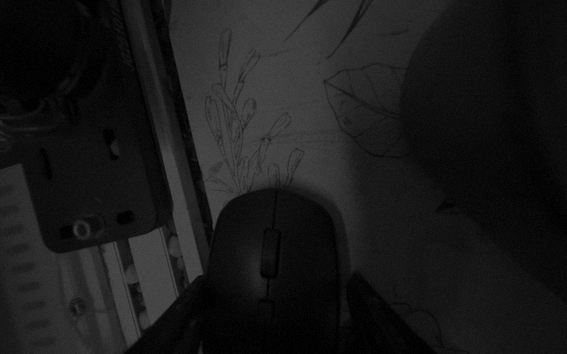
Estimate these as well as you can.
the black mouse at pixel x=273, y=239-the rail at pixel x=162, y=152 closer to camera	the black mouse
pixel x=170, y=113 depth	105 millimetres
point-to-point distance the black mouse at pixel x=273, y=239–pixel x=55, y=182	114 millimetres
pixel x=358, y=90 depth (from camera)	93 millimetres
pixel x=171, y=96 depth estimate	106 millimetres
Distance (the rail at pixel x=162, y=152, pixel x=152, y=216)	30 millimetres
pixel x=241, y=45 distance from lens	98 millimetres
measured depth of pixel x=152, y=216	97 millimetres
